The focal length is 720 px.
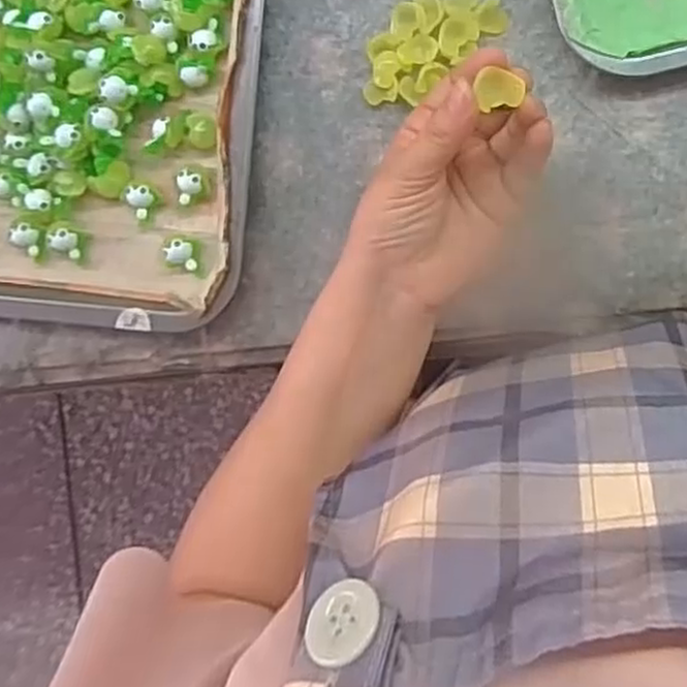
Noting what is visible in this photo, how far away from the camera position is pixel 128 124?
0.421 m

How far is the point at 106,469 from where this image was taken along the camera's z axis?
132.7cm

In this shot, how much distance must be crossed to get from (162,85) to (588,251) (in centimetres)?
25.4

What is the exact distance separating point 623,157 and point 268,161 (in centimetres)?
20.2

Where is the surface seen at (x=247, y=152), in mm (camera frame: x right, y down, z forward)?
(-51, -107, 401)

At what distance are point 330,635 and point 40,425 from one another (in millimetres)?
1162

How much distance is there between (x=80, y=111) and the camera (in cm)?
41.3

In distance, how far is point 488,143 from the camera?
32.7cm

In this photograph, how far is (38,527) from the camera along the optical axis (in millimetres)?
1402

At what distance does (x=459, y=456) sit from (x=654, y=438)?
7.4cm

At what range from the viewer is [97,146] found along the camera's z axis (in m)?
0.414

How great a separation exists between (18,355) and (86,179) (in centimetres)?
11.1

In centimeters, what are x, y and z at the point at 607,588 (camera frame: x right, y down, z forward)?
(8.1, 6.9, 23.0)

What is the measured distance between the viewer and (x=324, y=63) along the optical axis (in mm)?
397

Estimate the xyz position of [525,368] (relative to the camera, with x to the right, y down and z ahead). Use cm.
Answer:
(8.6, 0.9, 34.0)

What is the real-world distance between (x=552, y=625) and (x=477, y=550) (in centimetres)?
4.5

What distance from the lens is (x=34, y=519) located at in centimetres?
140.6

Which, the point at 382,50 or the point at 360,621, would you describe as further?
the point at 382,50

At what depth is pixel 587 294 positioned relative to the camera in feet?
1.279
